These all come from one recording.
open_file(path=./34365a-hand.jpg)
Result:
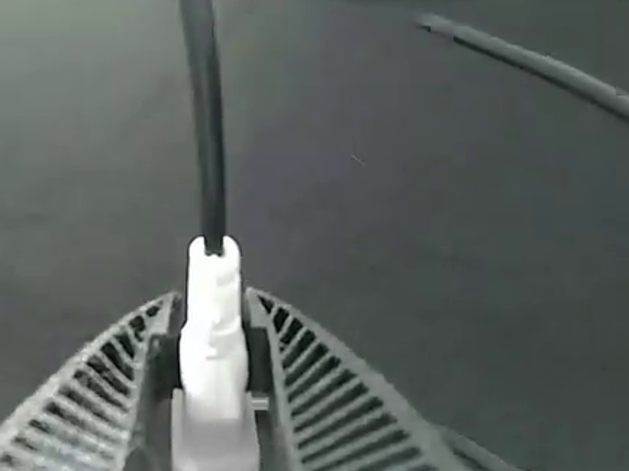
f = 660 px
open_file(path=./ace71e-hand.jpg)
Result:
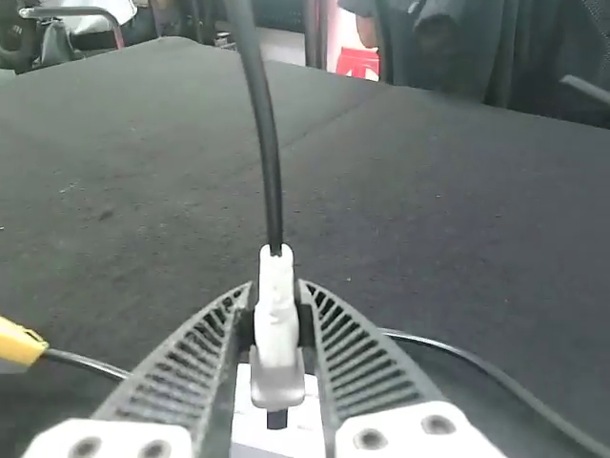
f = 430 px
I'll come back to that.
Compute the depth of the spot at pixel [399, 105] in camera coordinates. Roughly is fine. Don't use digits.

Three hundred eighty-two millimetres.

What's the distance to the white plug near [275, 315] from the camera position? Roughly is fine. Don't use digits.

One hundred seventeen millimetres.

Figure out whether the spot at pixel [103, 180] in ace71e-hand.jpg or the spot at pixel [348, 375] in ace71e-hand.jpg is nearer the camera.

The spot at pixel [348, 375] in ace71e-hand.jpg.

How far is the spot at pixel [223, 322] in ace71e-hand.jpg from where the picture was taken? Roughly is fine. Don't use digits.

One hundred eleven millimetres.

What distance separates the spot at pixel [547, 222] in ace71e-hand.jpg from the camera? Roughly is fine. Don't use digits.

Two hundred fifty-one millimetres.

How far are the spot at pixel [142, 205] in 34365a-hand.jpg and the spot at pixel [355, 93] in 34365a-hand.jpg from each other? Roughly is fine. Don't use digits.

One hundred twenty-seven millimetres.

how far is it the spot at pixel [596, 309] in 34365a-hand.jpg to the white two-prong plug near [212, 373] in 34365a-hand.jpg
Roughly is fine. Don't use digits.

One hundred fifty millimetres.

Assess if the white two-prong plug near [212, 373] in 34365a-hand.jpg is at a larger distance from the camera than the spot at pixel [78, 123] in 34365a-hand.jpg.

No.

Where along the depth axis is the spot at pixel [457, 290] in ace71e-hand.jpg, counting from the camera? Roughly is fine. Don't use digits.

Two hundred ten millimetres.

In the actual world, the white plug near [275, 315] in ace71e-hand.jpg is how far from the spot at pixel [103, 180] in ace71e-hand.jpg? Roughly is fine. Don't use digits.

Two hundred twenty-two millimetres.

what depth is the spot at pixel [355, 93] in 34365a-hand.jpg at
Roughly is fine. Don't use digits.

Three hundred forty-seven millimetres.

